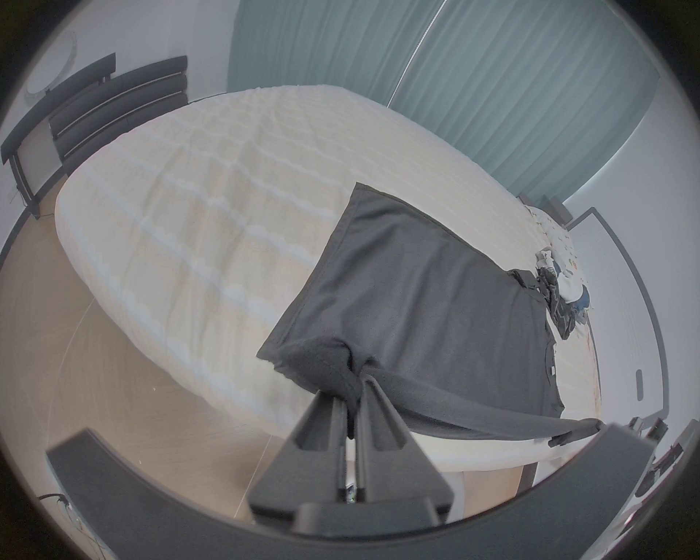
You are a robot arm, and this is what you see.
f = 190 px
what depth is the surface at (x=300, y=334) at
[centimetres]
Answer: 16.6 centimeters
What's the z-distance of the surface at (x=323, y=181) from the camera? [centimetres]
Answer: 29.1 centimeters
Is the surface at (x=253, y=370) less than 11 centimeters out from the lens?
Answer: No
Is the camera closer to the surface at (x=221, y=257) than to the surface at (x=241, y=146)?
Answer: Yes
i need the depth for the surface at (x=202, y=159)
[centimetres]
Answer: 22.5 centimeters
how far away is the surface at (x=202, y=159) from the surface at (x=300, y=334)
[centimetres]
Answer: 31.8 centimeters
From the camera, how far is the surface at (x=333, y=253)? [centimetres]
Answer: 22.4 centimeters
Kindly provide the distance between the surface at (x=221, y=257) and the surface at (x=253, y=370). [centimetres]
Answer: 11.7 centimeters
